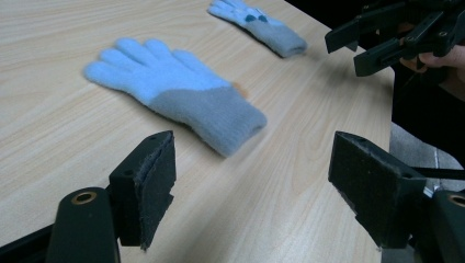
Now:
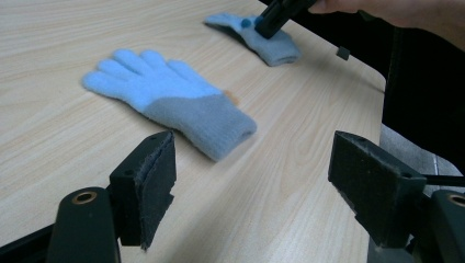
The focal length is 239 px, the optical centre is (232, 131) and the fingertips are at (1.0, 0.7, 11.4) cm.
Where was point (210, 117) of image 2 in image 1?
[219, 110]
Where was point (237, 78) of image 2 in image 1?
[245, 69]
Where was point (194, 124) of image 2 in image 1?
[203, 118]
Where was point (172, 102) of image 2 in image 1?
[179, 94]
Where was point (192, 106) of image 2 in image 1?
[200, 99]
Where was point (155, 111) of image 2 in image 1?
[161, 104]
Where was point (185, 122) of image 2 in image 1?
[194, 115]
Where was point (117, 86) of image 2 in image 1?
[121, 77]
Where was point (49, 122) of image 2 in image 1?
[51, 115]
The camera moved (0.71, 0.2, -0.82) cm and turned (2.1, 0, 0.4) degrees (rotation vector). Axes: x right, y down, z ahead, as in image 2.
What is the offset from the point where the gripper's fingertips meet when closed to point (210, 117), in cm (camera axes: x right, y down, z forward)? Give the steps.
In image 1: (219, 110)
Lens distortion: small
Corrected for the turn = (219, 110) rotated by (-2.1, 0, -0.4) degrees = (219, 119)
Shift in x = 219 - 210 = 9 px, too small to triangulate
Depth by eye ≈ 17.5 cm
Right of the camera = (x - centre x) · depth / focal length = (210 - 232) · 17.5 / 239 = -1.6 cm
Down from the camera = (y - centre y) · depth / focal length = (117 - 131) · 17.5 / 239 = -1.0 cm
From the fingertips = (right, down, depth) - fingertips = (-1.6, -1.0, 17.5) - (1.0, 0.7, 11.4) = (-2.6, -1.7, 6.1) cm
Is that point where the fingertips would close? no
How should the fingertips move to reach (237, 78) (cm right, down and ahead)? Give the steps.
In image 1: (245, 69)
Lens distortion: small
Corrected for the turn = (245, 69) rotated by (-2.1, 0, -0.4) degrees = (244, 78)
Shift in x = 244 - 237 = 7 px, too small to triangulate
Depth by eye ≈ 25.3 cm
Right of the camera = (x - centre x) · depth / focal length = (237 - 232) · 25.3 / 239 = 0.5 cm
Down from the camera = (y - centre y) · depth / focal length = (78 - 131) · 25.3 / 239 = -5.6 cm
From the fingertips = (right, down, depth) - fingertips = (0.5, -5.6, 25.3) - (1.0, 0.7, 11.4) = (-0.5, -6.3, 13.9) cm
Is that point where the fingertips would close? no
